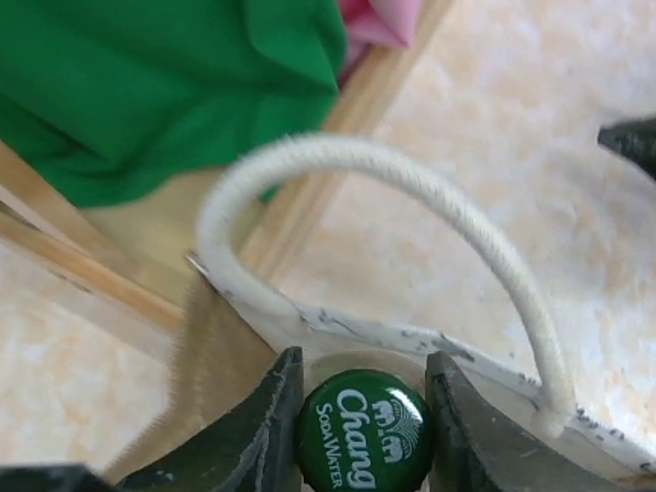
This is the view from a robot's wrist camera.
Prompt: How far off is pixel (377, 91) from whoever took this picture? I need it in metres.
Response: 0.429 m

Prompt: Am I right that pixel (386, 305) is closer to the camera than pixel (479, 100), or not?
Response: yes

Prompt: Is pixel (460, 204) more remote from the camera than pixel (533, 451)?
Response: yes

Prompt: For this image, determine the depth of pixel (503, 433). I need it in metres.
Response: 0.090 m

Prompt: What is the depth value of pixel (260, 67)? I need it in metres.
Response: 0.390 m

